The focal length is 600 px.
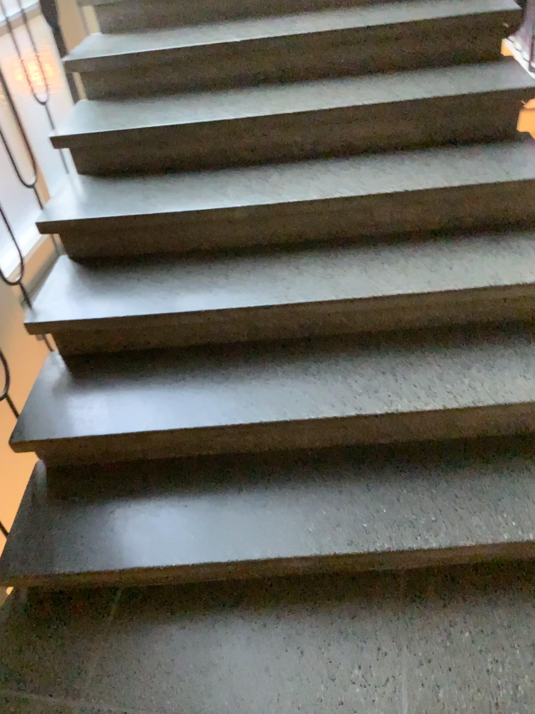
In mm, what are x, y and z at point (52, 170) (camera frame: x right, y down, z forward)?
(-811, -682, 2271)

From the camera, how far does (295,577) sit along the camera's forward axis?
1512 mm

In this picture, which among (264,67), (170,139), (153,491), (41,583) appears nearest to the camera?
(41,583)

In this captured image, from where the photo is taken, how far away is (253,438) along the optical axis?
1.63 meters

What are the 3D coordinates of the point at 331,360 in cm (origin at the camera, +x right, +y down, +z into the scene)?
(19, 3, 172)

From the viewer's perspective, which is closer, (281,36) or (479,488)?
(479,488)

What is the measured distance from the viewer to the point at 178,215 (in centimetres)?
187

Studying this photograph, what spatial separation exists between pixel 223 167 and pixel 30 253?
3.66 feet

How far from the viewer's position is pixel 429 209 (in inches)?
72.3

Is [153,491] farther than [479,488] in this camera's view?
Yes

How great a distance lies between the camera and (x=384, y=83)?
2043 millimetres

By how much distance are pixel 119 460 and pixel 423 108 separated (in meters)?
1.45

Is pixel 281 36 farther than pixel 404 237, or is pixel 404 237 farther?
pixel 281 36

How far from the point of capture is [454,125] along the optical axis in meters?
1.96

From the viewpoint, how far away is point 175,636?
1443 mm

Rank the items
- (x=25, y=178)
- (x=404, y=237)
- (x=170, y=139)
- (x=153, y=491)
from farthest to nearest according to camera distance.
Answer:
(x=25, y=178) → (x=170, y=139) → (x=404, y=237) → (x=153, y=491)

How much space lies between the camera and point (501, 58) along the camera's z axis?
211cm

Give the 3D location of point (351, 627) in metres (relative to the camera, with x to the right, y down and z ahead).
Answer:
(0.20, 0.66, 1.41)

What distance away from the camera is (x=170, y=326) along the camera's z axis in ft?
5.88

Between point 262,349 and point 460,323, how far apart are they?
590 millimetres

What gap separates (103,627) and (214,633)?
28cm

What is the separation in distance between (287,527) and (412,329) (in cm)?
69

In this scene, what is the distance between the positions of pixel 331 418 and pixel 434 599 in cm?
50
